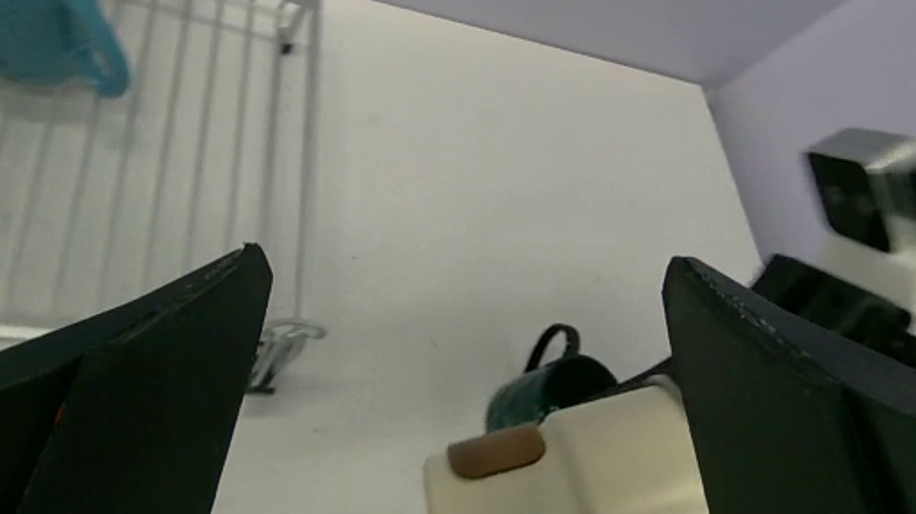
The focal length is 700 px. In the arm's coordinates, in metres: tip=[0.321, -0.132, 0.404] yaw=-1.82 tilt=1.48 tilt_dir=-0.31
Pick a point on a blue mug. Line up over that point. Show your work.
Blue mug: pixel (33, 27)
Where the gripper would land: (134, 505)
Error right in the image ~ -0.140 m
Error up in the image ~ 0.231 m
Image right, in the arm's axes = (cos(yaw), sin(yaw)) = (cos(-1.82), sin(-1.82)) = (-0.247, -0.969)
Image up, in the arm's axes = (-sin(yaw), cos(yaw)) = (0.969, -0.247)
Move = error right * image right + error up * image up = -0.140 * (-0.247, -0.969) + 0.231 * (0.969, -0.247) = (0.258, 0.079) m
Target = tip + move = (0.321, -0.132) + (0.258, 0.079) = (0.579, -0.053) m
Length of the move = sqrt(0.258**2 + 0.079**2) = 0.270 m
Lined up before the move (within 0.02 m)? 0.270 >= 0.02, so no
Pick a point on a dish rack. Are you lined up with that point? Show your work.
Dish rack: pixel (72, 198)
Where the gripper would land: (134, 505)
Error right in the image ~ -0.093 m
Error up in the image ~ 0.186 m
Image right, in the arm's axes = (cos(yaw), sin(yaw)) = (cos(-1.82), sin(-1.82)) = (-0.247, -0.969)
Image up, in the arm's axes = (-sin(yaw), cos(yaw)) = (0.969, -0.247)
Move = error right * image right + error up * image up = -0.093 * (-0.247, -0.969) + 0.186 * (0.969, -0.247) = (0.203, 0.044) m
Target = tip + move = (0.321, -0.132) + (0.203, 0.044) = (0.524, -0.088) m
Length of the move = sqrt(0.203**2 + 0.044**2) = 0.208 m
Lined up (within 0.02 m)? 0.208 >= 0.02, so no
